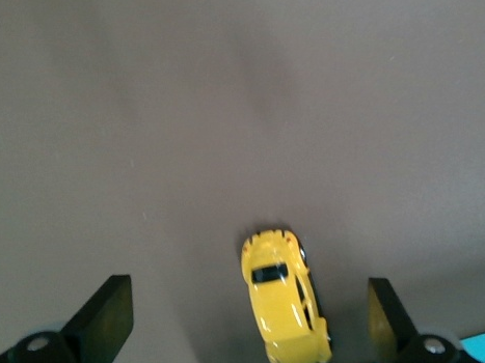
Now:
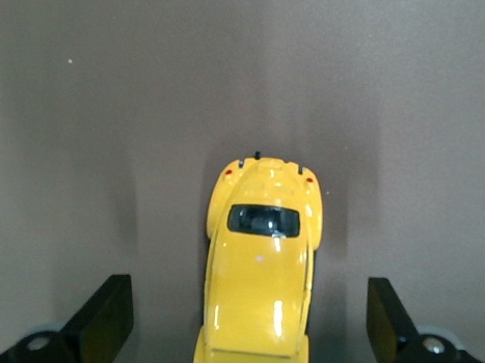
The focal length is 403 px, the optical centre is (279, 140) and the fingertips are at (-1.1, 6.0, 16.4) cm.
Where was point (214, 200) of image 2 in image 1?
[242, 266]
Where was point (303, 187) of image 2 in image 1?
[286, 245]
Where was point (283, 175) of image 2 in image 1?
[273, 242]
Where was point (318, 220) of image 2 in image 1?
[301, 259]
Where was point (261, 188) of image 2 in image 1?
[264, 254]
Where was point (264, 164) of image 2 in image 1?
[263, 239]
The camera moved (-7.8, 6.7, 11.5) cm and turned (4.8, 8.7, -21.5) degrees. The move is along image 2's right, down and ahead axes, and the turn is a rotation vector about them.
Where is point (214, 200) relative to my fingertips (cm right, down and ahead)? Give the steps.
In image 1: (242, 266)
Lens distortion: small
With the camera's turn undone = (242, 266) rotated by (-4.8, -8.7, 21.5) degrees = (125, 273)
Parallax in x = 125 - 214 = -89 px
Pixels from centre = 125 - 279 = -154 px
Depth = (focal length × move right - pixels from centre × move ahead) / parallax = (403 × (-7.8) - (-154) × 11.5) / (-89) = (-3143.4 - (-1771)) / (-89) = -1372.4 / (-89) = 15.4 cm
Right of the camera = (x - centre x) × depth / focal length = (214 - 279) × 15.4 / 403 = -2.5 cm
Down from the camera = (y - centre y) × depth / focal length = (200 - 140) × 15.4 / 403 = 2.3 cm
Offset = (right, down, depth) - fingertips = (-2.5, 2.3, 15.4) - (-1.1, 6.0, 16.4) = (-1.4, -3.7, -1.0) cm
Would the fingertips close on that exact spot? no
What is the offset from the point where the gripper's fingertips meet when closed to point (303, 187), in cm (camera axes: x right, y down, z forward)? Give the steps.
In image 1: (286, 245)
Lens distortion: small
With the camera's turn undone = (286, 245) rotated by (-4.8, -8.7, 21.5) degrees = (178, 267)
Parallax in x = 178 - 303 = -125 px
Pixels from centre = 178 - 279 = -101 px
Depth = (focal length × move right - pixels from centre × move ahead) / parallax = (403 × (-7.8) - (-101) × 11.5) / (-125) = (-3143.4 - (-1161.5)) / (-125) = -1981.9 / (-125) = 15.9 cm
Right of the camera = (x - centre x) × depth / focal length = (303 - 279) × 15.9 / 403 = 0.9 cm
Down from the camera = (y - centre y) × depth / focal length = (187 - 140) × 15.9 / 403 = 1.9 cm
Offset = (right, down, depth) - fingertips = (0.9, 1.9, 15.9) - (-1.1, 6.0, 16.4) = (2.0, -4.1, -0.5) cm
Would the fingertips close on that exact spot? no
